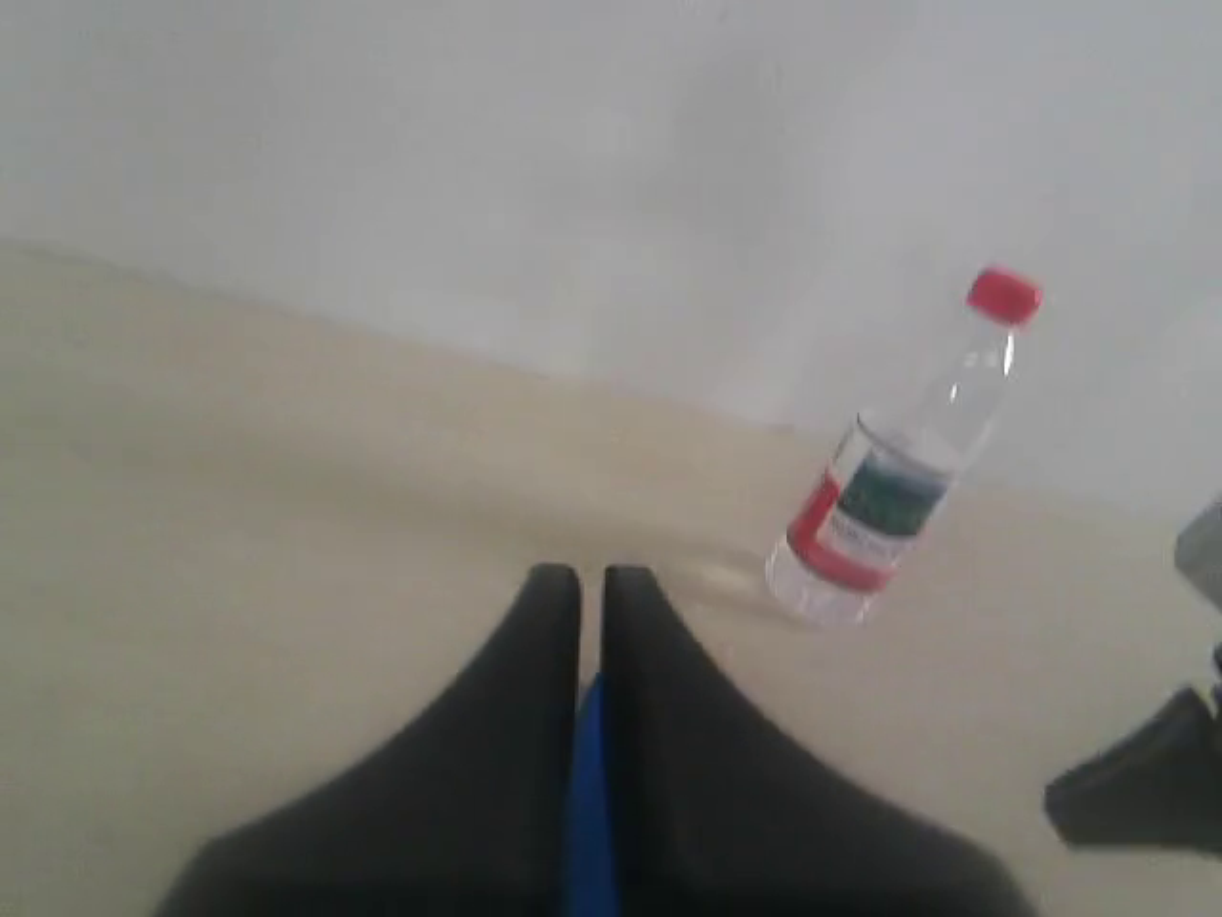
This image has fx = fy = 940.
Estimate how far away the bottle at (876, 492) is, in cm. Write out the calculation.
Real size ≈ 22.1 cm
Edge pixels: (795, 611), (1025, 279)
Size in pixels = √((1025 − 795)² + (611 − 279)²) = 404 px
Distance from the camera = focal length × real size / size in pixels = 940 × 22.1 / 404 = 51.4 cm
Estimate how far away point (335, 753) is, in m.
0.37
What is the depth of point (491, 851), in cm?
5.5
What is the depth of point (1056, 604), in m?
0.65
